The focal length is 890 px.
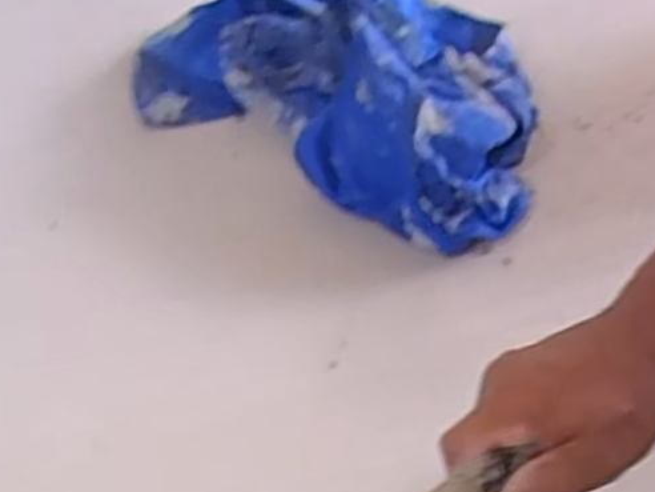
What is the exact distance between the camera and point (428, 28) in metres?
0.739

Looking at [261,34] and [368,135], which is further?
[261,34]

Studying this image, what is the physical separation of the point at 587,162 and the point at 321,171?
0.697ft

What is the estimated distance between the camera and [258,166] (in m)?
0.717

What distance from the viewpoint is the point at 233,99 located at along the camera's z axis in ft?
2.441

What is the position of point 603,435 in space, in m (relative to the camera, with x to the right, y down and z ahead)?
(0.116, 0.080, 0.379)

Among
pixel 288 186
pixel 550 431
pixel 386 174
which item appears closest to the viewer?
pixel 550 431

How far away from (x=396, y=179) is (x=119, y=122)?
0.247 m

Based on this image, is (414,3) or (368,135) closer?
(368,135)

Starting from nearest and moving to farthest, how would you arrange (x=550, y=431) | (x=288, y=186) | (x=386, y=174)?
(x=550, y=431), (x=386, y=174), (x=288, y=186)

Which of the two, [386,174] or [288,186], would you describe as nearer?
[386,174]

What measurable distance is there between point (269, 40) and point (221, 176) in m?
0.116

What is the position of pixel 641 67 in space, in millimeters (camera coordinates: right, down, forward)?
(266, -151, 787)

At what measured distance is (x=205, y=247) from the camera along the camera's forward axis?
704 millimetres

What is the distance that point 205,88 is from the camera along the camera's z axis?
2.469 feet

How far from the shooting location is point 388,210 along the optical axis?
62.9cm

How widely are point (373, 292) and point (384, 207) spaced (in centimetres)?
6.3

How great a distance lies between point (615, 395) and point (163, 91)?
1.659 feet

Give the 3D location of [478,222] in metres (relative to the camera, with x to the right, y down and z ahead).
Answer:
(0.102, -0.016, 0.617)

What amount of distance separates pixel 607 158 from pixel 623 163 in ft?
0.042

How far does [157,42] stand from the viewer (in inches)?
30.92

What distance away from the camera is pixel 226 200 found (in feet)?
2.332

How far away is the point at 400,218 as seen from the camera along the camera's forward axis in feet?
2.055
